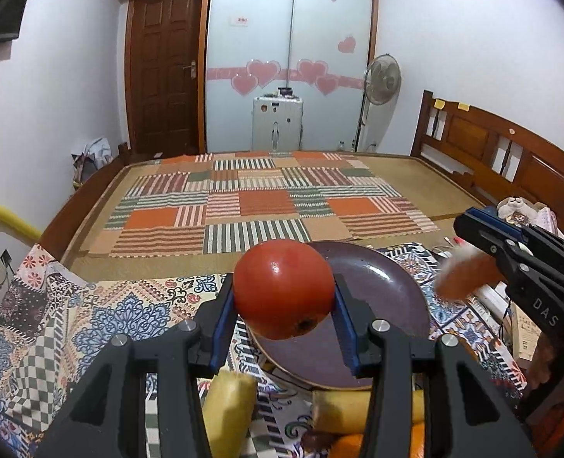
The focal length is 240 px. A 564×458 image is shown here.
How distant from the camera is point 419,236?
696 millimetres

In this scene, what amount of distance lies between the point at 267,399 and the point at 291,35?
2213mm

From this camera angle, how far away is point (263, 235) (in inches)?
26.12

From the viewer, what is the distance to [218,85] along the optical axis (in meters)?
1.67

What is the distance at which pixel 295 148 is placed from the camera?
1733 millimetres

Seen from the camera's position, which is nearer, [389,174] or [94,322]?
[94,322]

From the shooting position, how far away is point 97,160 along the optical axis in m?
1.27

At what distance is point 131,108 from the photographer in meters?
1.99

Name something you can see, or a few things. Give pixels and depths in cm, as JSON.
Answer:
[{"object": "purple plate", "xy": [397, 280], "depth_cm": 26.0}]

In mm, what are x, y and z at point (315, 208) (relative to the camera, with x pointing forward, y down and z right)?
(802, -70, 114)

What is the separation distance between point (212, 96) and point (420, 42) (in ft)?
5.71

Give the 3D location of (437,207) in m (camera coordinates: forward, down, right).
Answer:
(0.885, -0.088, 0.685)

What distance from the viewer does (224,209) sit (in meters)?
0.76

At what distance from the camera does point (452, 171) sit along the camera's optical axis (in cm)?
121.1

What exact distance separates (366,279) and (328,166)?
0.97 meters

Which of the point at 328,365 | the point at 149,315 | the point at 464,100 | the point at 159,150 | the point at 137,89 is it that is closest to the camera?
the point at 328,365

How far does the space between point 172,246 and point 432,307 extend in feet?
1.98
